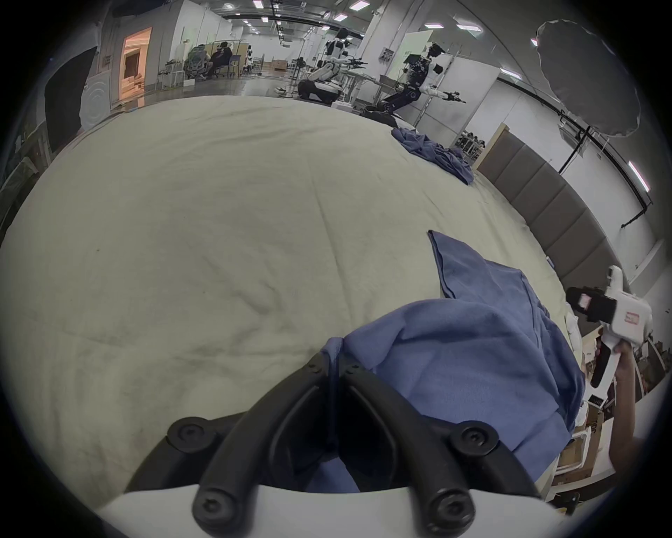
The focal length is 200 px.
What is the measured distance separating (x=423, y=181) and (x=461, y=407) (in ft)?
1.230

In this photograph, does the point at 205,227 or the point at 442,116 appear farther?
the point at 442,116

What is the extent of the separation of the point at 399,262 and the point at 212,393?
0.175 metres

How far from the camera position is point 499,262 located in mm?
272

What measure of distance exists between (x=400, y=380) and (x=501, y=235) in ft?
1.537

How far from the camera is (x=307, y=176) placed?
0.709 feet

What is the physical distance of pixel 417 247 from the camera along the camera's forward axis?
20.2 cm

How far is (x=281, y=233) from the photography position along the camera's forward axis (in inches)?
6.06

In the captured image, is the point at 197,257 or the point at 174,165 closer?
the point at 197,257

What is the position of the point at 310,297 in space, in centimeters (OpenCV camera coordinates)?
(-1.7, 1.8, 13.0)

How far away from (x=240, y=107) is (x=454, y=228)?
0.550 m

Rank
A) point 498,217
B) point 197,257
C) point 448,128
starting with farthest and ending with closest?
point 448,128 > point 498,217 > point 197,257

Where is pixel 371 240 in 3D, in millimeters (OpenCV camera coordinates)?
(33, -28, 183)

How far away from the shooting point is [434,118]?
2177mm

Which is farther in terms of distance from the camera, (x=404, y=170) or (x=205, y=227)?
(x=404, y=170)

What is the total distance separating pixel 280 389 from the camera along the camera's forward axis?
2.80 inches

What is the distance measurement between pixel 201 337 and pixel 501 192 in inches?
50.89

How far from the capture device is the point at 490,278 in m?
0.210

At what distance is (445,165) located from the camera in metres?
0.491

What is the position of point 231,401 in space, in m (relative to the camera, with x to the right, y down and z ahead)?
(-0.054, 0.068, 0.079)

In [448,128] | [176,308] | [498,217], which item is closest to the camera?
[176,308]

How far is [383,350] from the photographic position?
0.371 ft

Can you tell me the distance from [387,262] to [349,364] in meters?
0.104
